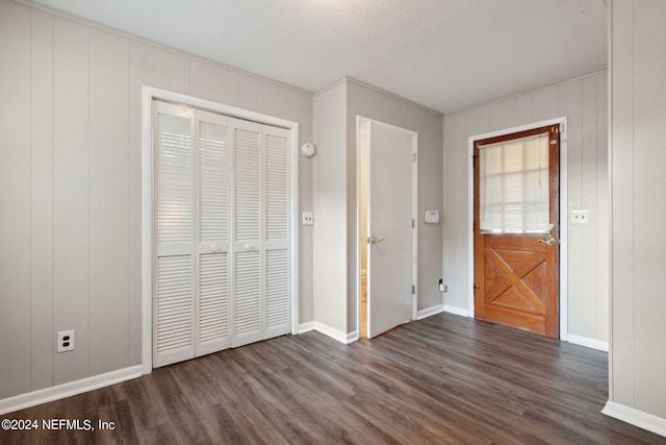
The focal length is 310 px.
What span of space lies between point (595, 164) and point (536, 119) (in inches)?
28.1

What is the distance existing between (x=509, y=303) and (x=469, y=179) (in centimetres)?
147

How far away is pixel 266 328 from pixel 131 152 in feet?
6.24

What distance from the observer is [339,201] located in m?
3.01

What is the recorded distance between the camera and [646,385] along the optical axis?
1729mm

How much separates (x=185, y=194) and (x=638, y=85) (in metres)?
3.08

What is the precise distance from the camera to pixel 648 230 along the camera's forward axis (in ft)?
5.61

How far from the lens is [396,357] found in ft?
8.59

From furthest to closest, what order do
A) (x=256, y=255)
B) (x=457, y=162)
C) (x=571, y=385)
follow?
(x=457, y=162) → (x=256, y=255) → (x=571, y=385)

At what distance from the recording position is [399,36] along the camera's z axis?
2295mm

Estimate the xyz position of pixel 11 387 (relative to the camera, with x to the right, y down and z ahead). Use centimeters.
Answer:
(-196, 100, 188)

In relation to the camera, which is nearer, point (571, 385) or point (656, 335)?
point (656, 335)

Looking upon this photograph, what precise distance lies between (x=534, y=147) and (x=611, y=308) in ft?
6.33

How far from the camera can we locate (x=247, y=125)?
2854 millimetres

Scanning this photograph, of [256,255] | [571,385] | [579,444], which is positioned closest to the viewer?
[579,444]

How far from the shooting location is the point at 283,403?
197 cm

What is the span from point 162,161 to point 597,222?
149 inches

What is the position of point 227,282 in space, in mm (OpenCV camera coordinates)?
(-944, 539, 2756)

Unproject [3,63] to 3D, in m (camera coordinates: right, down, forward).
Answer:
(-1.98, -0.96, 1.85)

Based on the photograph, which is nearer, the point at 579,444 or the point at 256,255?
the point at 579,444

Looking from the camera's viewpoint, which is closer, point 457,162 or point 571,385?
point 571,385

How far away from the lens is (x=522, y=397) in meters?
2.03

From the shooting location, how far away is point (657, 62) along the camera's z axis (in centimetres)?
168
